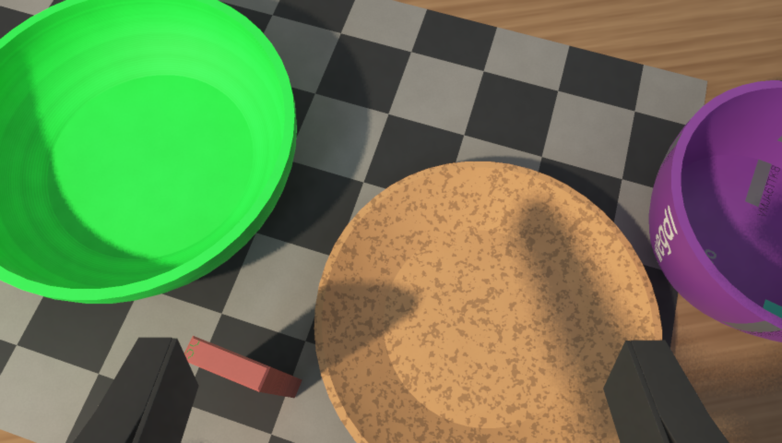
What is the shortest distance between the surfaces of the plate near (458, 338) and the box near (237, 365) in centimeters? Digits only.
1.1
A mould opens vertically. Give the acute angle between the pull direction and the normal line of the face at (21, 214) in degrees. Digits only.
41
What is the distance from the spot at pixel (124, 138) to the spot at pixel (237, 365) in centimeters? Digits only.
16.7
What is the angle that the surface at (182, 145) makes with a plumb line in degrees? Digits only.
90
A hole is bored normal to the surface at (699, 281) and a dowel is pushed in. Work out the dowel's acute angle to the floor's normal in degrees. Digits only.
82
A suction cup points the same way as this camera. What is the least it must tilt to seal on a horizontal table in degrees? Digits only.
20
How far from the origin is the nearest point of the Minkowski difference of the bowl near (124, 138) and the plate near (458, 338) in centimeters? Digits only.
3.3
